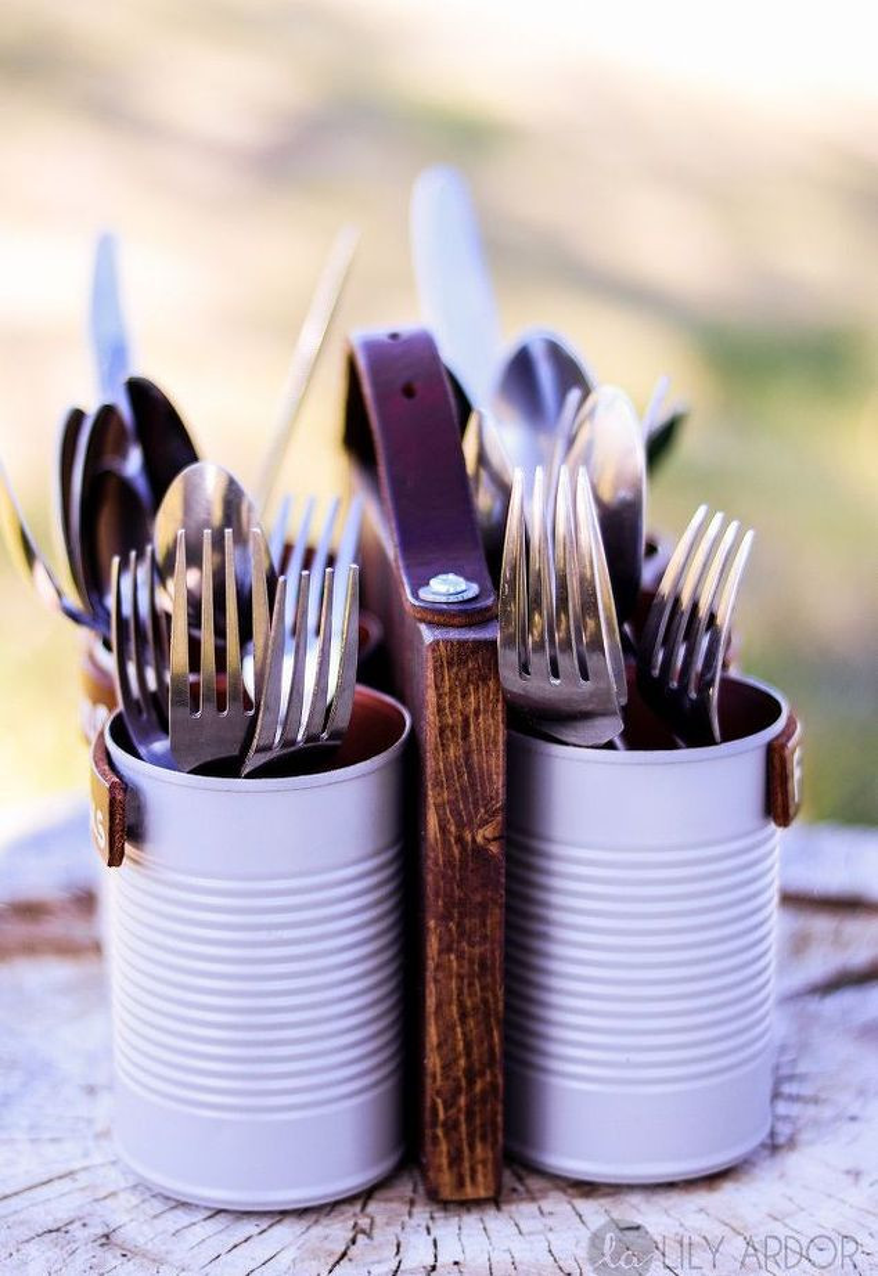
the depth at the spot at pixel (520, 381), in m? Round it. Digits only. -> 0.72
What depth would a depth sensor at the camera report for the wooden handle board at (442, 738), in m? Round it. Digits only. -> 0.59
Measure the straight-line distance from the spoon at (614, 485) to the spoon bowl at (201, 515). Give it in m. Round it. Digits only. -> 0.11
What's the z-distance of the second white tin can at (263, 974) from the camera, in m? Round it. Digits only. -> 0.60
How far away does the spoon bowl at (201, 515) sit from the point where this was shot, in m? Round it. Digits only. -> 0.63
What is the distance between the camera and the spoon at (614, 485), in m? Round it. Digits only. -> 0.63
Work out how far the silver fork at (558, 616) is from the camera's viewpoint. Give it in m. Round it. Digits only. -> 0.58
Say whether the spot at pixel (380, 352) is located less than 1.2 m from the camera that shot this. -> Yes.
